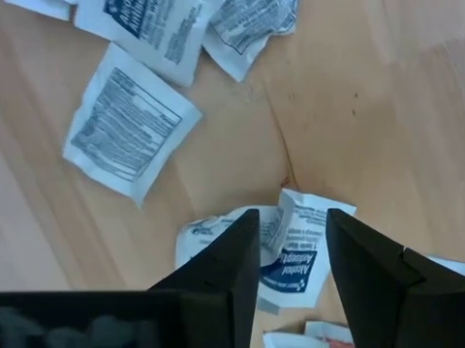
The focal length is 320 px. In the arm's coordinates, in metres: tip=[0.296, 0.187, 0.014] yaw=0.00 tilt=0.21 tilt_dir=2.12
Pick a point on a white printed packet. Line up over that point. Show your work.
White printed packet: at (135, 119)
Going straight down, the gripper lands at: (302, 215)
Offset right in the picture ≈ -0.066 m
Offset up in the picture ≈ 0.037 m
Picture right, in the arm's axes = (cos(yaw), sin(yaw)) = (cos(0.00), sin(0.00)) = (1.000, 0.000)
Picture up, in the arm's axes = (-sin(yaw), cos(yaw)) = (0.000, 1.000)
Move = offset right · picture right + offset up · picture up = -0.066 · (1.000, 0.000) + 0.037 · (0.000, 1.000) = (-0.066, 0.037) m
Goal = tip + move = (0.296, 0.187) + (-0.066, 0.037) = (0.230, 0.224) m
Distance to move = √((-0.066)² + 0.037²) = 0.076 m
Lined up before moving (within 0.02 m)? 0.076 ≥ 0.02, so no
